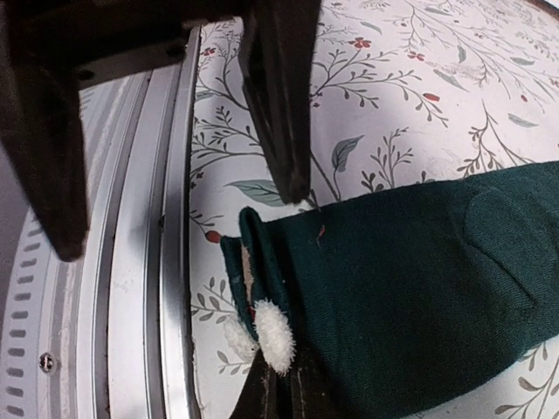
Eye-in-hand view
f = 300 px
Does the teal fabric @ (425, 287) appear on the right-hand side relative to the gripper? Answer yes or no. Yes
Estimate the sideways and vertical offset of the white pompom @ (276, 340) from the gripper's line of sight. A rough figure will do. To center the white pompom @ (276, 340) on the tool axis, the gripper moves 0 cm to the left and 2 cm up.
